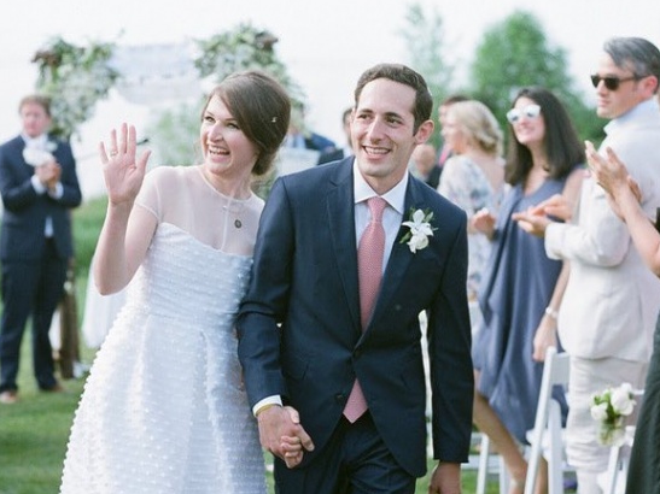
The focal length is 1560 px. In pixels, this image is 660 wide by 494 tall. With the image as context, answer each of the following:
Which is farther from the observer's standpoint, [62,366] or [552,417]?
[62,366]

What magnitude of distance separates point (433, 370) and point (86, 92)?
8.46m

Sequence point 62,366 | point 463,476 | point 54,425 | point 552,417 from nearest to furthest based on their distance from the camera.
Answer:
1. point 552,417
2. point 463,476
3. point 54,425
4. point 62,366

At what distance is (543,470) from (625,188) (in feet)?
9.78

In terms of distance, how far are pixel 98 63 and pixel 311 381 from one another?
340 inches

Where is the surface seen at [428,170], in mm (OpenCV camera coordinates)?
(785, -609, 12461)

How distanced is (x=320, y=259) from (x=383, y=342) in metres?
0.30

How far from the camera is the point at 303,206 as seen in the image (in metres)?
4.47

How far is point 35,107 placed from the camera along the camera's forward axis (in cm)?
1236

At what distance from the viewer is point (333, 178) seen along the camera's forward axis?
14.8 feet

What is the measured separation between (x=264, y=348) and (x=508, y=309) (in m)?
3.94

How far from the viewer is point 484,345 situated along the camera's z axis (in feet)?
27.6

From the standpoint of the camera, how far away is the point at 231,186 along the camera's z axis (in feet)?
15.2

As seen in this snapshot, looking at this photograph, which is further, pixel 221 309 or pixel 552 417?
pixel 552 417

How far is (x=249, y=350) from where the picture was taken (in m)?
4.40

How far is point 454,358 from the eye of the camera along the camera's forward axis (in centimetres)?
454

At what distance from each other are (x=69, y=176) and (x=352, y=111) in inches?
332

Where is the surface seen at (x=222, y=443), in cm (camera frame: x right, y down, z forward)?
(-31, 57, 446)

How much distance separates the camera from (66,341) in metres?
13.8

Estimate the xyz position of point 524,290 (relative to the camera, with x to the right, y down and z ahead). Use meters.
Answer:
(1.00, 0.23, 8.05)

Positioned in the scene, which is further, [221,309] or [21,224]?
[21,224]

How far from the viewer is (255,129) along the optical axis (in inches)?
180

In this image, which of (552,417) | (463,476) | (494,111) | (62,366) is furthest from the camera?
(494,111)
